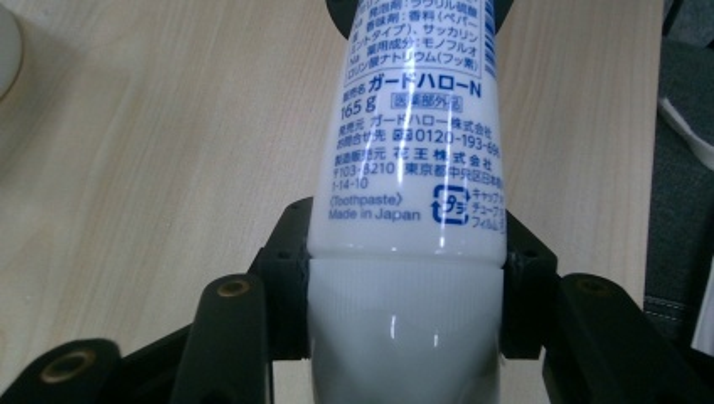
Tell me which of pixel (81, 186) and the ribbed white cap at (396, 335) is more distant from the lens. Pixel (81, 186)
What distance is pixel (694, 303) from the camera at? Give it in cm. 20 cm
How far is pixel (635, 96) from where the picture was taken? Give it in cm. 16 cm
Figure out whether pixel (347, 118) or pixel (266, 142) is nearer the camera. Pixel (347, 118)
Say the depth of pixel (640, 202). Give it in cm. 15 cm
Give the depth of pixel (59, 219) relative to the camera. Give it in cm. 15 cm
